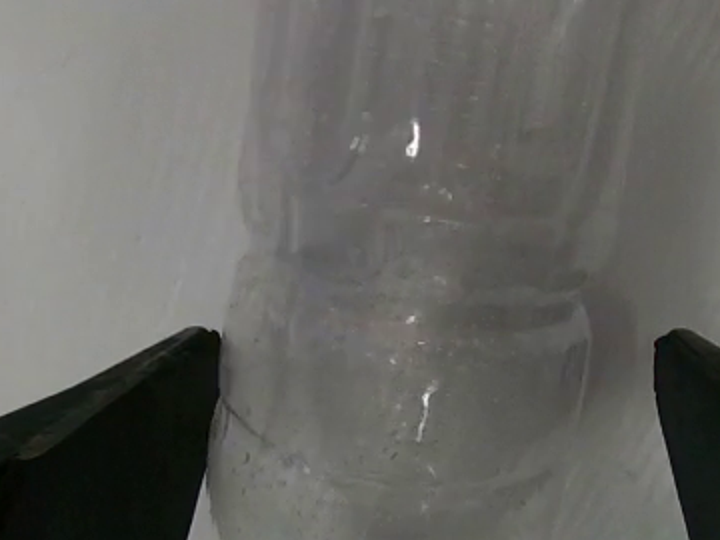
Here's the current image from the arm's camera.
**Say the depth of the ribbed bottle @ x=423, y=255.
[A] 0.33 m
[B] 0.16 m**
[B] 0.16 m

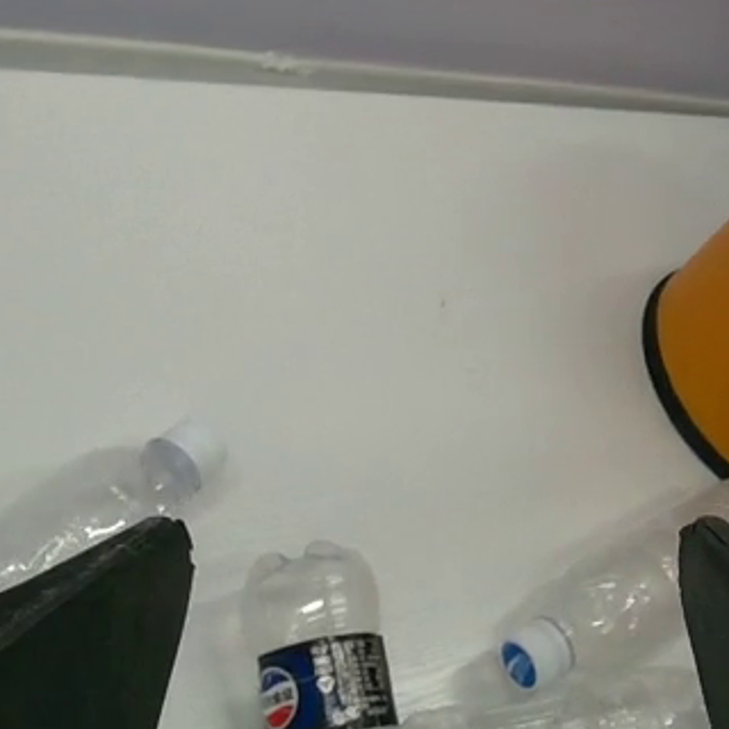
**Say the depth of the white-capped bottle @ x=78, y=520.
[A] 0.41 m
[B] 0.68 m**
[A] 0.41 m

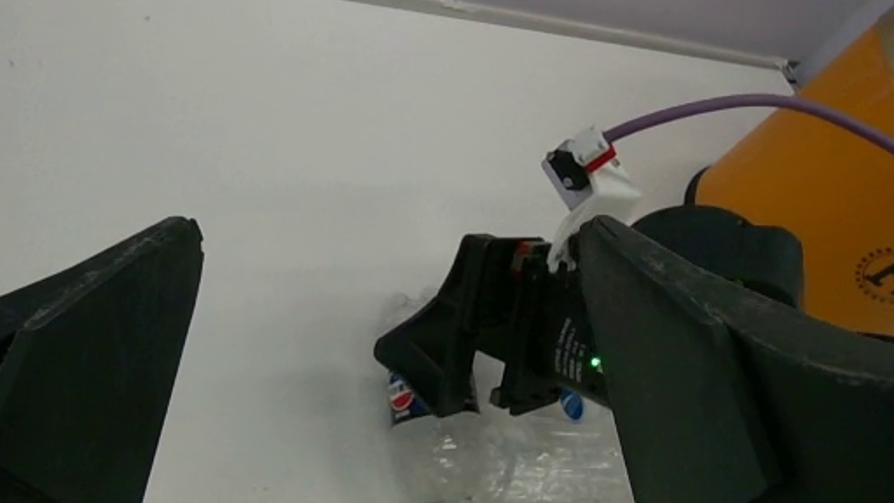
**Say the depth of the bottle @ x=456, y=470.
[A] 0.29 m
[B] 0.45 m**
[B] 0.45 m

